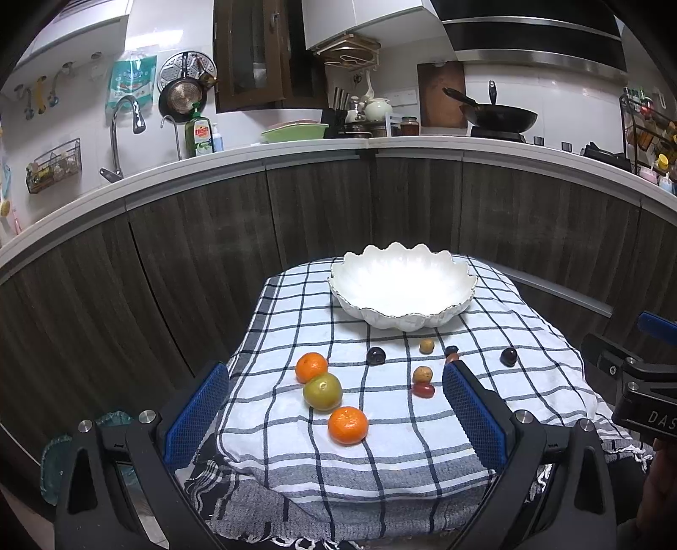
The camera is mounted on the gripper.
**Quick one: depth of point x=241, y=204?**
0.654 meters

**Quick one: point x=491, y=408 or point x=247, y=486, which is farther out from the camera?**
point x=247, y=486

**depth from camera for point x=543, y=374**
0.280 meters

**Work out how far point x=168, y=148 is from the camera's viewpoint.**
0.796 meters

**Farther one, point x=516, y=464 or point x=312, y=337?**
point x=312, y=337

